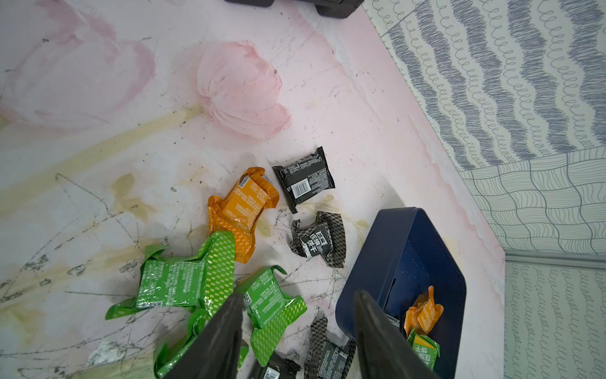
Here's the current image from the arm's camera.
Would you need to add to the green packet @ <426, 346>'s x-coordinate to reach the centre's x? no
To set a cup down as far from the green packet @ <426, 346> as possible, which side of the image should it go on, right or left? left
